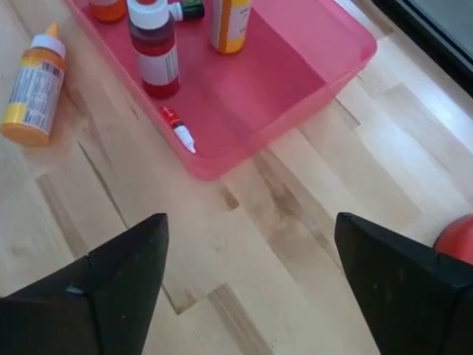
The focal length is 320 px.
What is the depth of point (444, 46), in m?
0.332
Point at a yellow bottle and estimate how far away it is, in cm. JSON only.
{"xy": [30, 112], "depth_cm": 25.0}
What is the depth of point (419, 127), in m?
0.313
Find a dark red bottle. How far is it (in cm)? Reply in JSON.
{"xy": [153, 24], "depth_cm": 22.1}
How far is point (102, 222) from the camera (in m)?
0.255
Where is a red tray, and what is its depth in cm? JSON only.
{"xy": [251, 92], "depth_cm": 31.1}
